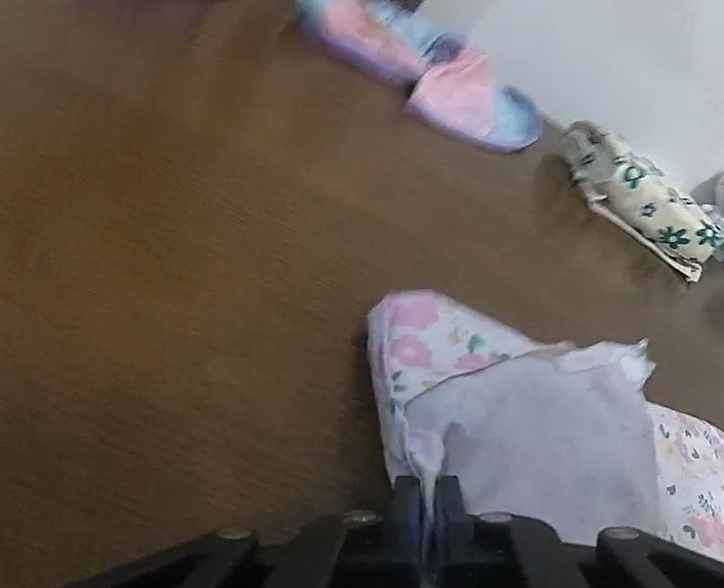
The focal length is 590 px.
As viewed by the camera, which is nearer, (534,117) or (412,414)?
(412,414)

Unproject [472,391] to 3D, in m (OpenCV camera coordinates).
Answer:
(0.034, 0.030, 0.177)

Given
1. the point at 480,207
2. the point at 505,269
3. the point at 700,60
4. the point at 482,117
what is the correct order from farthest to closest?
the point at 700,60, the point at 482,117, the point at 480,207, the point at 505,269

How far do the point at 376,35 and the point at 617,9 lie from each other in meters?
0.359

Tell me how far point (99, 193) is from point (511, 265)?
0.224 meters

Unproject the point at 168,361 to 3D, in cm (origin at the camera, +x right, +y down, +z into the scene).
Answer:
(-5.8, 1.9, 16.8)

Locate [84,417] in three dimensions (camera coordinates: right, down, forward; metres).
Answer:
(-0.075, 0.031, 0.141)

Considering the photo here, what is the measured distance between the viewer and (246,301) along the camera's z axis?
20.2cm

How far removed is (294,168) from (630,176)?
13.33 inches

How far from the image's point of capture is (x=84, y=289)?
0.170 metres

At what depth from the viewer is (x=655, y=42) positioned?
0.623m

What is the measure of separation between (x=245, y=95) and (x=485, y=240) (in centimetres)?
16.2

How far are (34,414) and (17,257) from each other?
58 mm

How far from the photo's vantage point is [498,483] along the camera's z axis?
0.160m

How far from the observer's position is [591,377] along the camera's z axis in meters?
0.203

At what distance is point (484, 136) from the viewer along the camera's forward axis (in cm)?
46.3

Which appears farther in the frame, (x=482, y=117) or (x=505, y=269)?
(x=482, y=117)

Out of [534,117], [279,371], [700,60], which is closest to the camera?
[279,371]

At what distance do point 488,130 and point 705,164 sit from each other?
0.444 meters

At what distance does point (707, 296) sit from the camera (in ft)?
1.759

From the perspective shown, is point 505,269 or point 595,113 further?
point 595,113

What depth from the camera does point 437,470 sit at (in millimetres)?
157

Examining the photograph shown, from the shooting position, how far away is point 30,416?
13.3 centimetres
